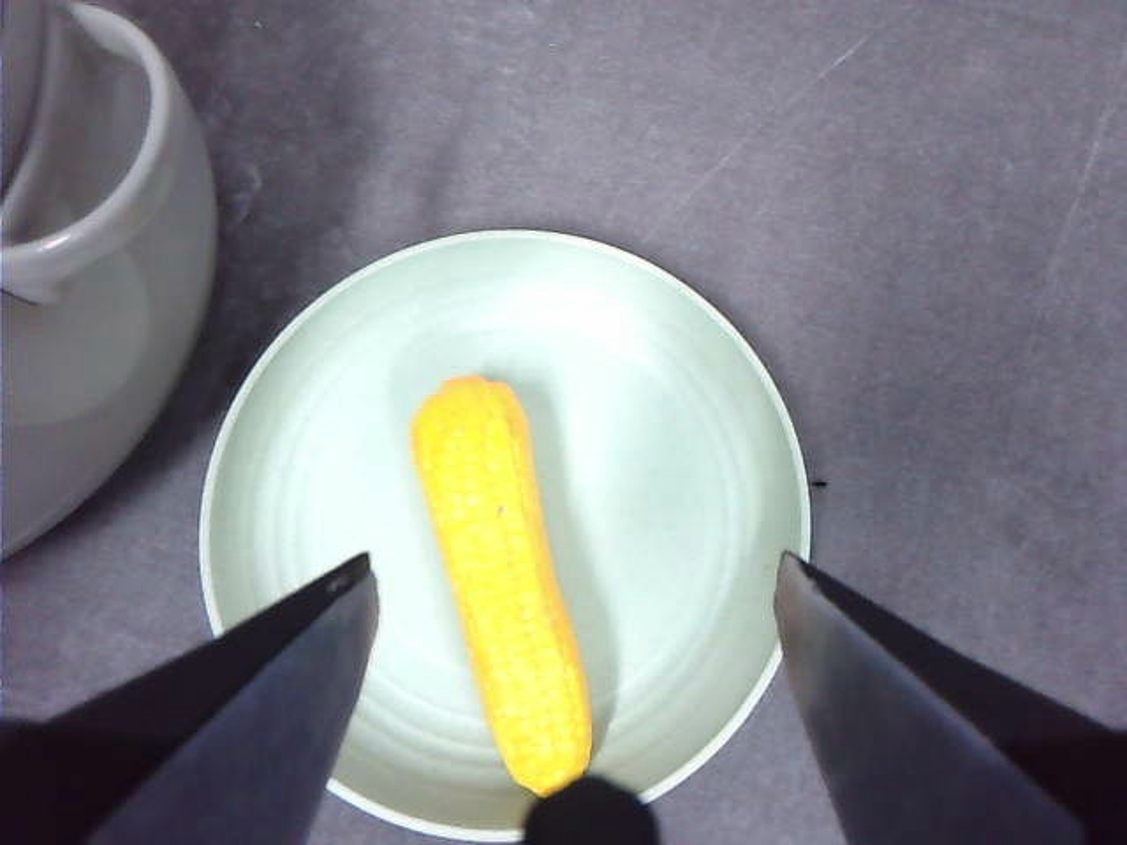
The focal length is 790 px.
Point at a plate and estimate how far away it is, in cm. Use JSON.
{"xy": [687, 442], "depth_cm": 28.9}
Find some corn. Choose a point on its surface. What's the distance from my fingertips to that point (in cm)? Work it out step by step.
Where the fingertips would meet: at (576, 573), depth ≈ 13.4 cm
Corn: at (502, 583), depth ≈ 24.6 cm
Ahead = object depth - fingertip depth = 24.6 - 13.4 = 11.2 cm
Right of the fingertips ≈ -2.3 cm
Down from the fingertips ≈ 2.5 cm
Total distance = √(ahead² + right² + down²) = √(11.2² + (-2.3)² + 2.5²) = 11.7 cm
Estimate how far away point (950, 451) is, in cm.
29.4
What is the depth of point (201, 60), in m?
0.337
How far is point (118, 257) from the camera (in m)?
0.225
